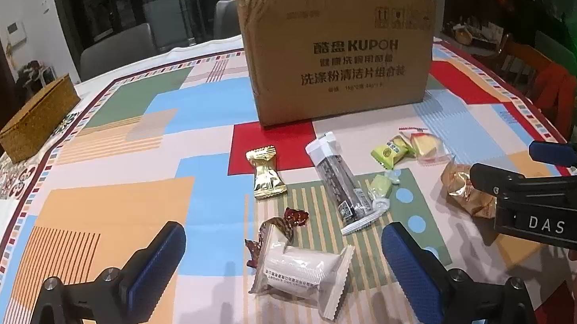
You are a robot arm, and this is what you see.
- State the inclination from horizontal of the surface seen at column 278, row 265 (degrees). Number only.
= 21
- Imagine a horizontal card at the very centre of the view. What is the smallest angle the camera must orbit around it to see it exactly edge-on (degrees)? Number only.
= 44
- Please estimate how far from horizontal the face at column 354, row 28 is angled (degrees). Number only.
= 89
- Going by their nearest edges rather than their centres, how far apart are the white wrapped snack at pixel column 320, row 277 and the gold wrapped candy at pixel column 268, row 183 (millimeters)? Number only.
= 36
